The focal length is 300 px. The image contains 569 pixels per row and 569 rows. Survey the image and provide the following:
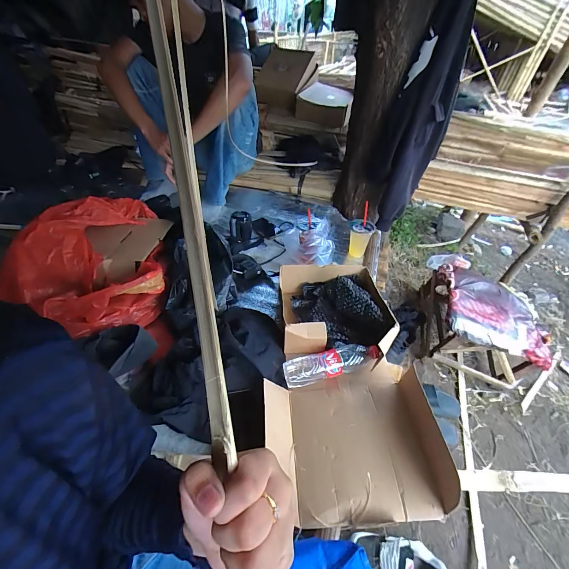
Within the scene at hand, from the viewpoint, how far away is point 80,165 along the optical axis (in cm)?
135.0

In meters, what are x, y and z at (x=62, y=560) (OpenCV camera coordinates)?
(-0.159, 0.198, 0.216)

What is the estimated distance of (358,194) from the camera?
4.083 ft

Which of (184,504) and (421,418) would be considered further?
(421,418)

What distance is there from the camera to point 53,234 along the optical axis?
2.548 ft

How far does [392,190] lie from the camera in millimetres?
1145

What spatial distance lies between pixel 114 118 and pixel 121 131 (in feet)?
0.208

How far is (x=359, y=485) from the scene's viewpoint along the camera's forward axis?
1.709 ft

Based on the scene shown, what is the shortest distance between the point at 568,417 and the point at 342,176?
142.8 centimetres

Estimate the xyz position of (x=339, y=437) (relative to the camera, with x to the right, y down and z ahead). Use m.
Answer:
(0.105, 0.295, 0.579)

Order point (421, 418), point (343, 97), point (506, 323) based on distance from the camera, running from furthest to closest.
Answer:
point (343, 97) > point (506, 323) > point (421, 418)

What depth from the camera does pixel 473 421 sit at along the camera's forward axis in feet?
4.059

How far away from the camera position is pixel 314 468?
0.546 m

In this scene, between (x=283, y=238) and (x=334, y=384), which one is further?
(x=283, y=238)

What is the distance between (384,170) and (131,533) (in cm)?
121.0

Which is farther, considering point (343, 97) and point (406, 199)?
point (343, 97)

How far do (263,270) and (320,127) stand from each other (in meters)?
0.865

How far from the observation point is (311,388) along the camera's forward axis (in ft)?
2.214

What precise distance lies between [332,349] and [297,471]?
0.853 feet

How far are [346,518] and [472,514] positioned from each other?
2.561 feet

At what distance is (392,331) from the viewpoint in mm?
707

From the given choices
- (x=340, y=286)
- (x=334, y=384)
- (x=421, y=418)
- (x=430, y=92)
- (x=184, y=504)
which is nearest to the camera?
(x=184, y=504)

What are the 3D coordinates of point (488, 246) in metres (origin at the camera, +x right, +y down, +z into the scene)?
(1.619, -0.301, 2.378)
